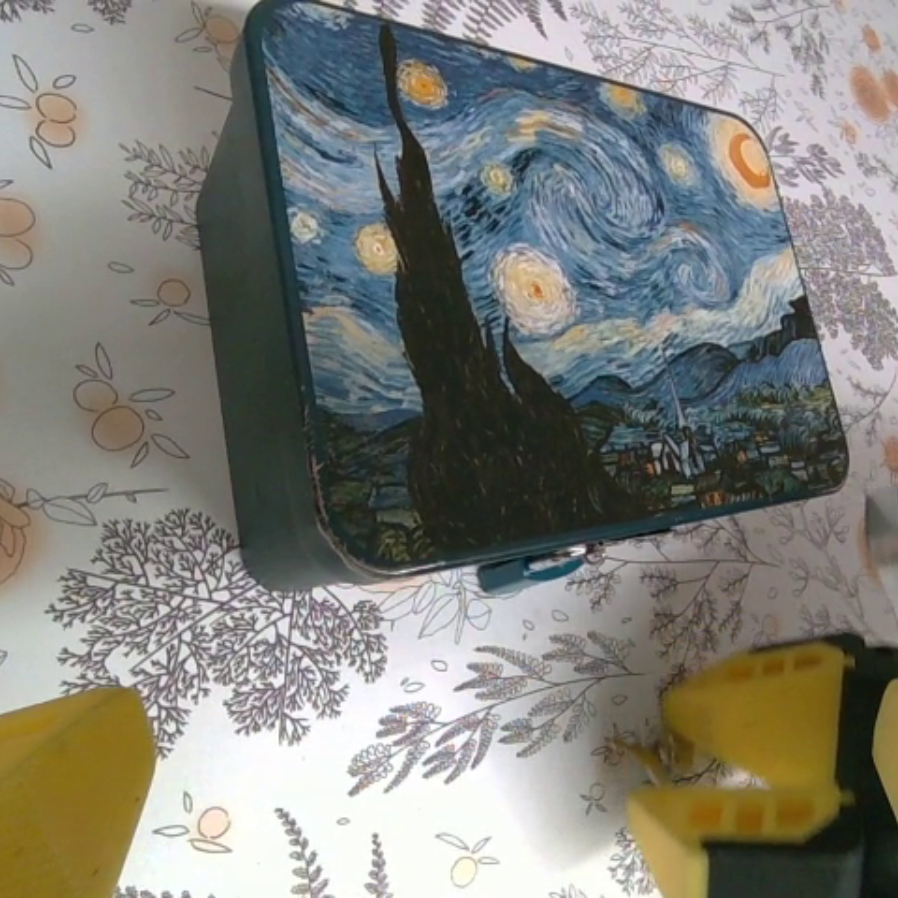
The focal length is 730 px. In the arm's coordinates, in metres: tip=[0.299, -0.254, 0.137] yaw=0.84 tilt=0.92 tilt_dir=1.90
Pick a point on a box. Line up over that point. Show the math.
Box: at (515, 332)
Going straight down, the gripper lands at: (261, 705)
Offset right in the picture ≈ 0.030 m
Offset up in the picture ≈ 0.082 m
Picture right, in the arm's axes = (cos(yaw), sin(yaw)) = (cos(0.84), sin(0.84)) = (0.667, 0.745)
Picture up, in the arm's axes = (-sin(yaw), cos(yaw)) = (-0.745, 0.667)
Move = offset right × picture right + offset up × picture up = 0.030 × (0.667, 0.745) + 0.082 × (-0.745, 0.667) = (-0.041, 0.077) m
New position = tip + move = (0.299, -0.254) + (-0.041, 0.077) = (0.258, -0.177) m
Distance to move = √((-0.041)² + 0.077²) = 0.087 m
Lined up to begin with (within 0.02 m)? 0.087 ≥ 0.02, so no
